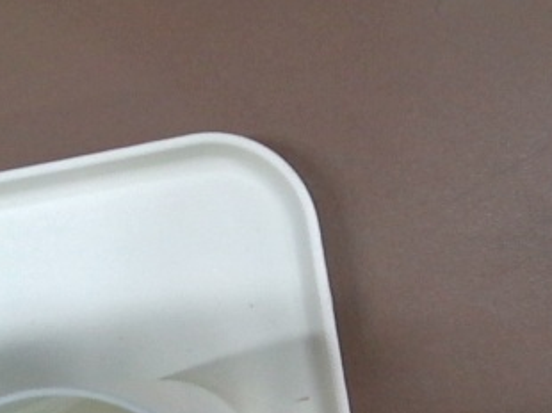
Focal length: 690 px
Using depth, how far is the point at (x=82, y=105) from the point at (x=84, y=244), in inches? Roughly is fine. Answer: 2 in
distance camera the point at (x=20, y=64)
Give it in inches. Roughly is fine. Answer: 9 in
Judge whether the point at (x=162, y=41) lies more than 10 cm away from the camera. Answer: Yes
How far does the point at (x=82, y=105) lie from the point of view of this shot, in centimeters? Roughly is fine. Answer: 23 cm
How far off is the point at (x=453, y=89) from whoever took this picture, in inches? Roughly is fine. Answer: 9 in
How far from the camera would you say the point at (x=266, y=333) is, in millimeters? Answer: 210 mm
